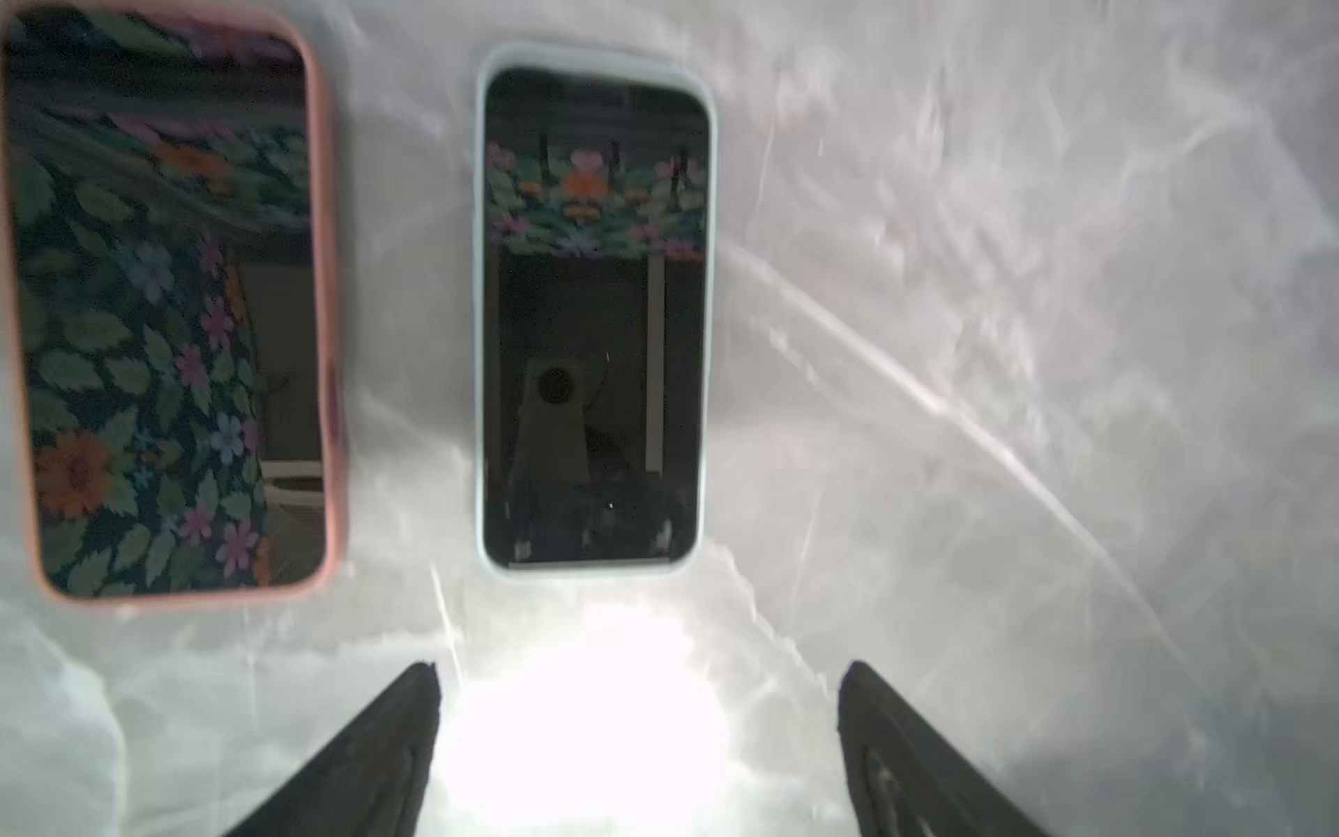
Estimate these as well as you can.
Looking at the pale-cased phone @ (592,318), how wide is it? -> around 7.8 cm
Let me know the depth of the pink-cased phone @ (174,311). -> around 13.2 cm
